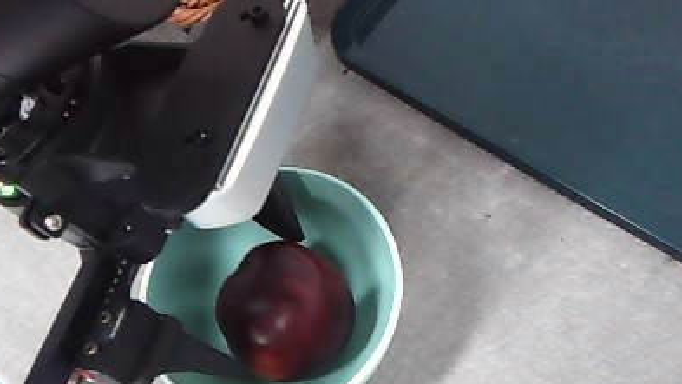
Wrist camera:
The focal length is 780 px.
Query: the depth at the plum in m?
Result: 0.325 metres, roughly.
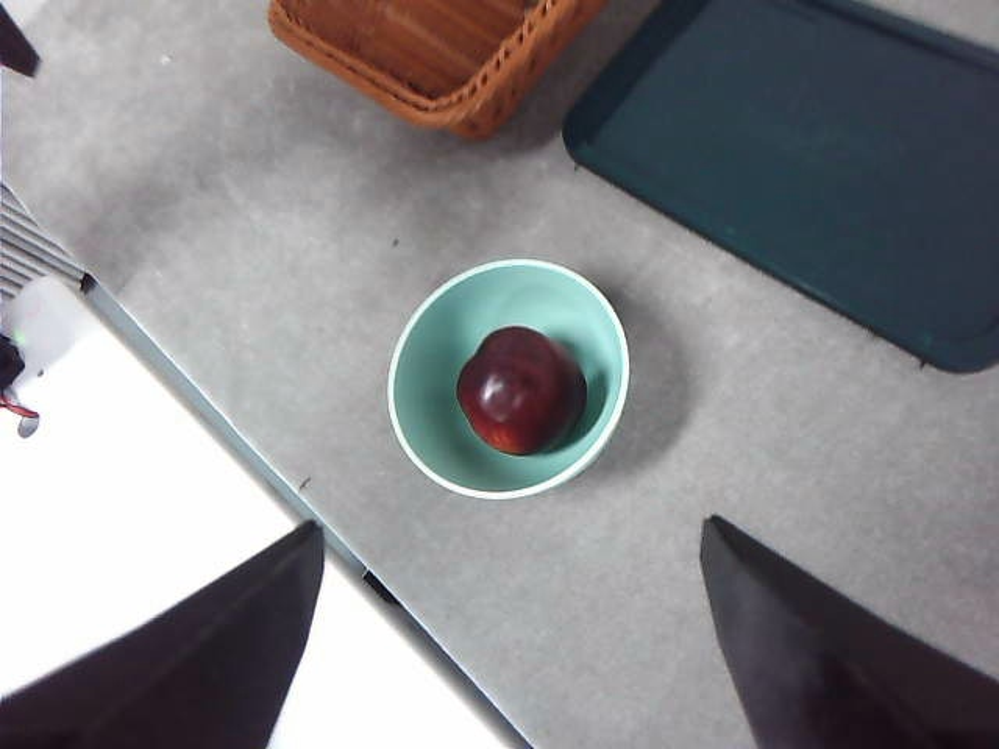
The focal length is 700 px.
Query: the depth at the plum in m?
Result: 0.325 metres, roughly.
